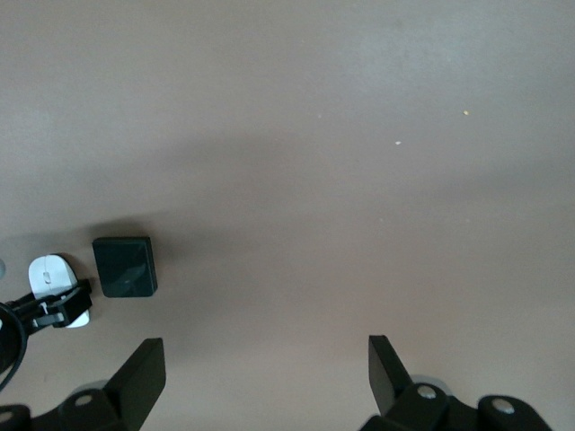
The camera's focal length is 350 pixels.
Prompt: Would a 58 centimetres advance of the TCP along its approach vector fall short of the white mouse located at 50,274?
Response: nope

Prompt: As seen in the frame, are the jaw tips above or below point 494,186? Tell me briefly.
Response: The jaw tips appear below point 494,186 in the frame.

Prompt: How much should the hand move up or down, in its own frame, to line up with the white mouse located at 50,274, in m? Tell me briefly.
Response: You'd move 0.05 metres down.

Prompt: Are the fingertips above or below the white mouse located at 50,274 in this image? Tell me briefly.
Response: The fingertips appear below the white mouse located at 50,274 in the image.

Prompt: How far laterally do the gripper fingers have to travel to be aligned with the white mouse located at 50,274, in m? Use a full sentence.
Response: The side offset from the fingertips to the white mouse located at 50,274 works out to 0.30 metres left.

